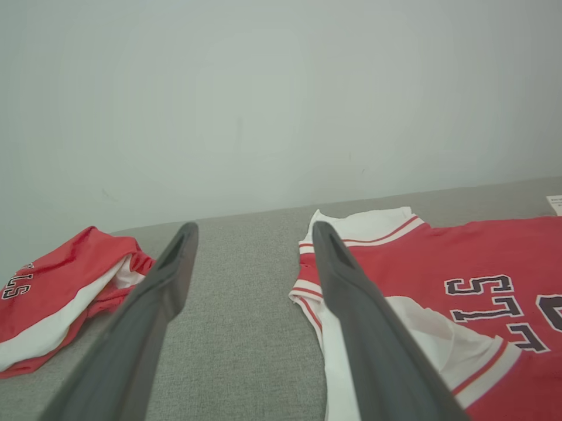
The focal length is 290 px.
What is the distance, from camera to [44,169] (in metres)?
0.564

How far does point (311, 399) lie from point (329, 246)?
0.166 m

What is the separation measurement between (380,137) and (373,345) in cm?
64.5

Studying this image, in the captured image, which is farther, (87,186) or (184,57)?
(87,186)

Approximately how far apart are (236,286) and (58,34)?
0.578m

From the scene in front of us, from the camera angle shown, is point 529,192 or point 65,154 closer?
point 529,192

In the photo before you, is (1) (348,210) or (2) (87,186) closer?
(1) (348,210)

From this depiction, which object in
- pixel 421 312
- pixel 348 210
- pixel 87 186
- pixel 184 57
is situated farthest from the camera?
pixel 87 186

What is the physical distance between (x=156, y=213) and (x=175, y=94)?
26.7 centimetres

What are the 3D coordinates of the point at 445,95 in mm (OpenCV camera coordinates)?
(347, -244, 642)

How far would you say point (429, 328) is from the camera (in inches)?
9.31

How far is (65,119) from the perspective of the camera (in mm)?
537

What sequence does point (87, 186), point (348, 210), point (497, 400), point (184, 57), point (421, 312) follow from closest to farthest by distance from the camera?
point (497, 400), point (421, 312), point (348, 210), point (184, 57), point (87, 186)

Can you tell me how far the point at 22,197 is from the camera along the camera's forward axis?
57.6 centimetres

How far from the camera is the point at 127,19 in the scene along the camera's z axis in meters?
0.498

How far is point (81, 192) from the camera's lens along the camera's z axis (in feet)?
1.948

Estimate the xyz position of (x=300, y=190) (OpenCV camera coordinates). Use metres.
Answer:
(0.042, -0.046, 0.674)

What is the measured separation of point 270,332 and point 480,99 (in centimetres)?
69.3

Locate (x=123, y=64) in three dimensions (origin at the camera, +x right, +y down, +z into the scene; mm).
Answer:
(-302, -283, 522)

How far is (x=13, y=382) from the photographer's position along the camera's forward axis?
0.724ft

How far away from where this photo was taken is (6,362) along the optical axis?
21.8 cm

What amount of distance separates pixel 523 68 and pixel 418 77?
0.791ft

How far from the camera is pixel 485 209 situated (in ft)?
1.481
